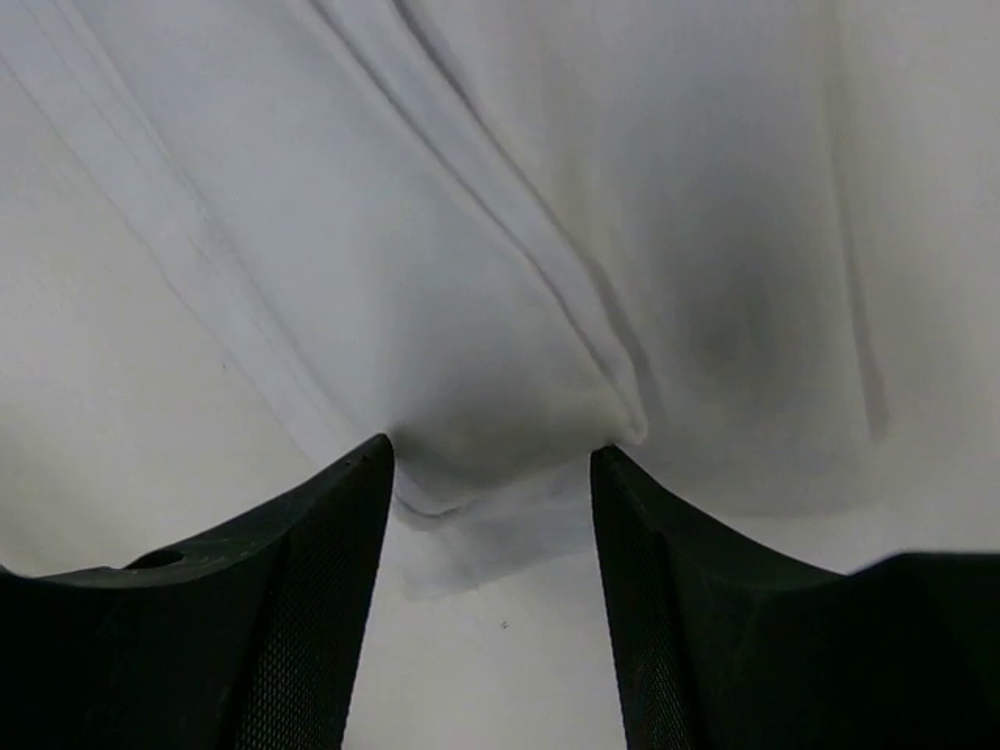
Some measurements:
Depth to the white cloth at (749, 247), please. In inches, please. 5.4
